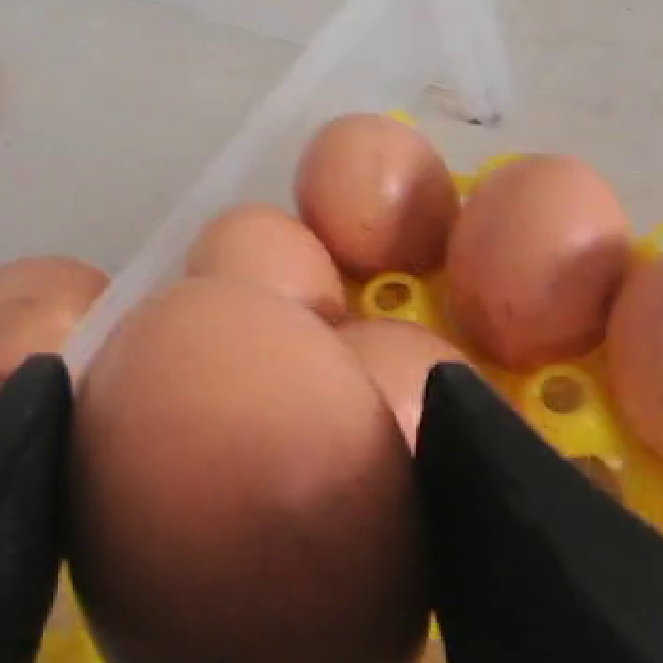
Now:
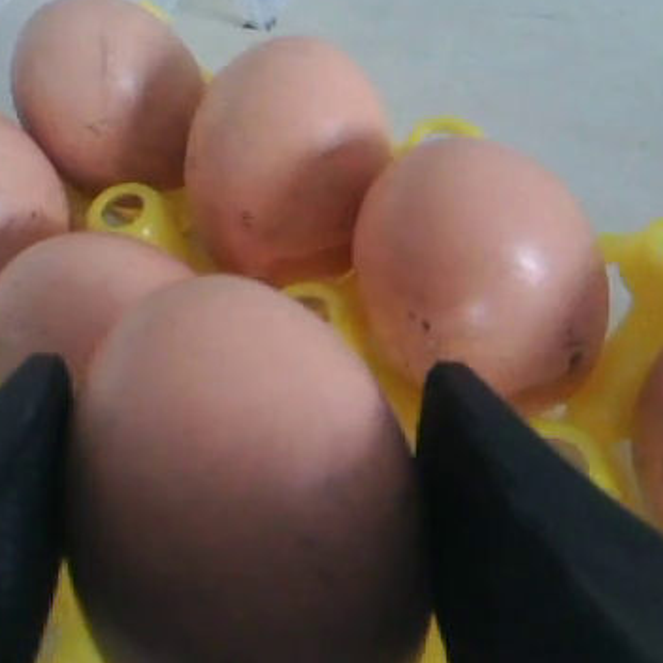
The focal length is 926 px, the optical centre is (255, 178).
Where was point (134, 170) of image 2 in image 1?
[401, 262]
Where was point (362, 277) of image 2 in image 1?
[614, 363]
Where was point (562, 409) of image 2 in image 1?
out of view
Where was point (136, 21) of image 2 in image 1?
[399, 137]
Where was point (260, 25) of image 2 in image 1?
[485, 120]
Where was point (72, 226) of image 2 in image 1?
[348, 308]
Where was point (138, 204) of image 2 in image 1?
[404, 291]
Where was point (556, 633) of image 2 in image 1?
on the gripper
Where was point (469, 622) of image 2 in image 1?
on the gripper
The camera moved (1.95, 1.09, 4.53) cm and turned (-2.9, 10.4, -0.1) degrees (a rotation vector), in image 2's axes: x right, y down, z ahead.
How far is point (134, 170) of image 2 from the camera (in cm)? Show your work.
In image 1: (401, 262)
Lens distortion: small
With the camera's turn undone = (401, 262) rotated by (2.9, -10.4, 0.1) degrees = (231, 214)
Shift in x = 231 − 134 = 97 px
Pixels from centre = 231 − 255 = -24 px
Depth = (focal length × move right − pixels from centre × move ahead) ÷ shift = (926 × 1.95 − (-24) × 4.53) ÷ 97 = (1805.7 − (-108.72)) ÷ 97 = 1914.42 ÷ 97 = 19.7 cm
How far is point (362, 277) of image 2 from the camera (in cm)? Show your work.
In image 1: (614, 363)
Lens distortion: small
With the camera's turn undone = (614, 363) rotated by (2.9, -10.4, 0.1) degrees = (429, 307)
Shift in x = 429 − 362 = 67 px
Pixels from centre = 429 − 255 = 174 px
Depth = (focal length × move right − pixels from centre × move ahead) ÷ shift = (926 × 1.95 − 174 × 4.53) ÷ 67 = (1805.7 − 788.22) ÷ 67 = 1017.48 ÷ 67 = 15.2 cm
